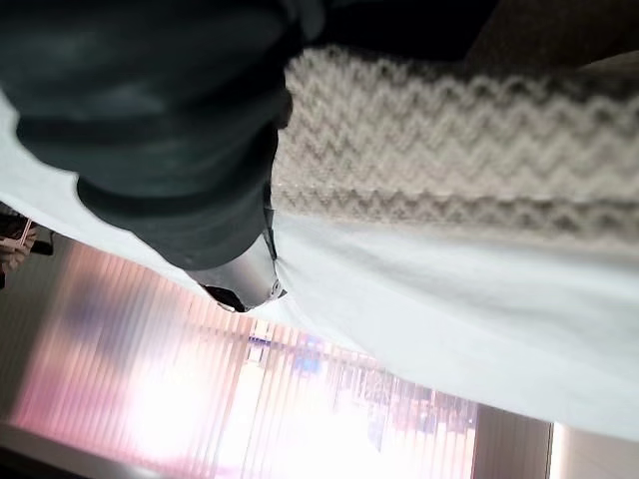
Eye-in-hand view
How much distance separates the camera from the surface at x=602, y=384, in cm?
9.4 centimetres

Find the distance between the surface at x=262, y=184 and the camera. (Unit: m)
0.080 metres

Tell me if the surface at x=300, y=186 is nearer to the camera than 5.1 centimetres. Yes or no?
no

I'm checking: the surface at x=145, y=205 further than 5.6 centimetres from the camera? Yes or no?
yes

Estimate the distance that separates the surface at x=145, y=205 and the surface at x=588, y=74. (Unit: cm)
8.3 centimetres

